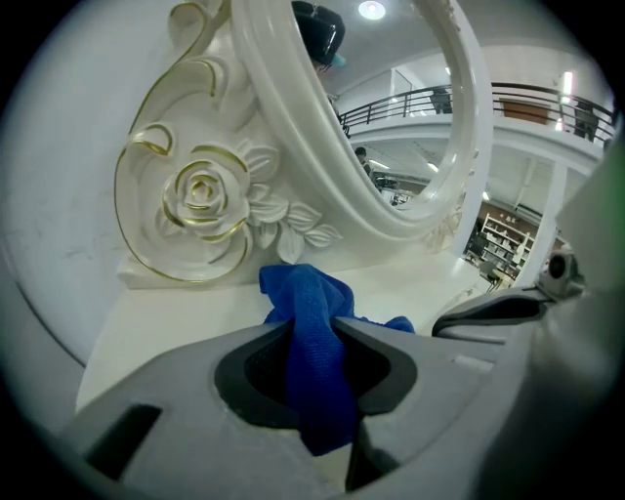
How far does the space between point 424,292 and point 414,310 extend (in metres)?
0.058

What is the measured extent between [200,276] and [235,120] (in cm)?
13.3

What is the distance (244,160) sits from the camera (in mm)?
90

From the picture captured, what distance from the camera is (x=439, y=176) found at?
26.1 centimetres

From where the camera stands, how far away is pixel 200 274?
0.382ft

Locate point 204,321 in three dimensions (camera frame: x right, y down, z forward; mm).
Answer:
(-92, 62, 100)

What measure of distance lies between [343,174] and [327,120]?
0.045m

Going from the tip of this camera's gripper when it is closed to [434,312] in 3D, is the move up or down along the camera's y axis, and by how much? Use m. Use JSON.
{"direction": "down", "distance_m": 0.030}

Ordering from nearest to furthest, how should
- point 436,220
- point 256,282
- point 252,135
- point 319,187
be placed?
point 252,135 → point 319,187 → point 256,282 → point 436,220

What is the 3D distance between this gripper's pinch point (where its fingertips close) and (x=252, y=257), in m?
0.084

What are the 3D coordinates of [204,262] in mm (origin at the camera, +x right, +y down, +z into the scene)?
(-99, 13, 116)

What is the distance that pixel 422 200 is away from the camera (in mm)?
257

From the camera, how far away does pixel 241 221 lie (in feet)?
0.347

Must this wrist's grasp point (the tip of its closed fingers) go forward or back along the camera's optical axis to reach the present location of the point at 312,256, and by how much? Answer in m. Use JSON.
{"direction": "forward", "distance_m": 0.057}

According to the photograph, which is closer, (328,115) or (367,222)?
(328,115)

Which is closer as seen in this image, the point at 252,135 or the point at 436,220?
the point at 252,135

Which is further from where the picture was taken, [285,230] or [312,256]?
[312,256]

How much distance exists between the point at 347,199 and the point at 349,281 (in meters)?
0.108

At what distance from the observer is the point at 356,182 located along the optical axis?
126 millimetres

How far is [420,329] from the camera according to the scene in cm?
12.8

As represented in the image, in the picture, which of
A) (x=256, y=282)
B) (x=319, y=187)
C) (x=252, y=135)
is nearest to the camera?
(x=252, y=135)

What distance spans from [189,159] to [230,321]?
127 millimetres

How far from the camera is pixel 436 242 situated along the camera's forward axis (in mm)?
307

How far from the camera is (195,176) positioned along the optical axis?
7.4 cm

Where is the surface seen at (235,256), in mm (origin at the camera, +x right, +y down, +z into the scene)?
(-70, 7, 124)

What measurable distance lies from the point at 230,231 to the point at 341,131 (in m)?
0.119

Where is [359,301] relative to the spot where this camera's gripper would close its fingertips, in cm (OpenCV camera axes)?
(4.6, 0.8, 5.0)
